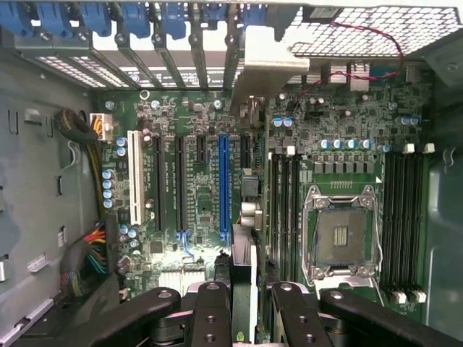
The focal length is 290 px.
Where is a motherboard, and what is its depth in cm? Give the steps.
Location: (185, 162)
Edge pixels: (103, 193), (422, 197)
Span in the image = sqrt((422 - 103)^2 + (197 - 193)^2) = 319 px
True span ≈ 31.0 cm
Distance from the camera = focal length * true span / span in the image = 290 * 31.0 / 319 = 28.2 cm
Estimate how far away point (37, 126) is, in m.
0.187
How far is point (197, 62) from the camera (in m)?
0.188
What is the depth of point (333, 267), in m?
0.284
